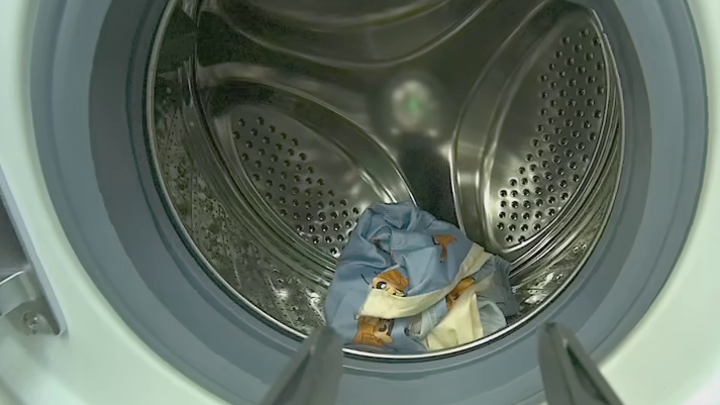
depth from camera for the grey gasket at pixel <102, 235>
About 27.2 cm
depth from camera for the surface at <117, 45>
About 25.7 cm
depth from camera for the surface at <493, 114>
About 54.8 cm
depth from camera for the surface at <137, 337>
About 29.2 cm
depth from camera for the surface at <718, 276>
About 23.1 cm
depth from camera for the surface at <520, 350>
About 29.2 cm
